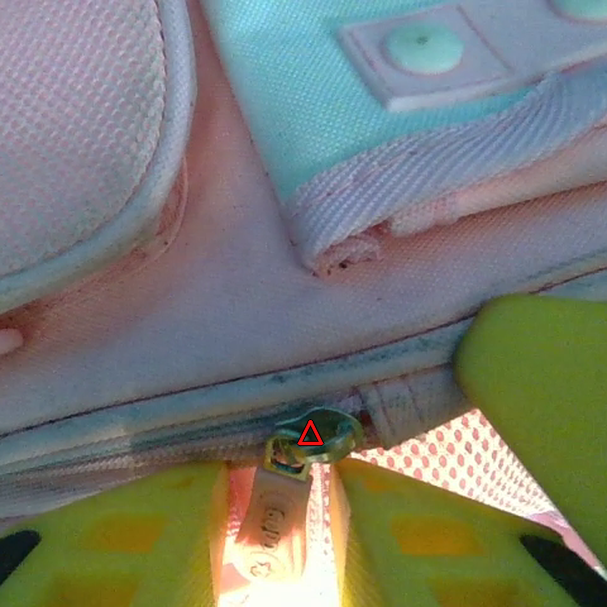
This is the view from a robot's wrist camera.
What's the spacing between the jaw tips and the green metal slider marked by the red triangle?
1.5 centimeters
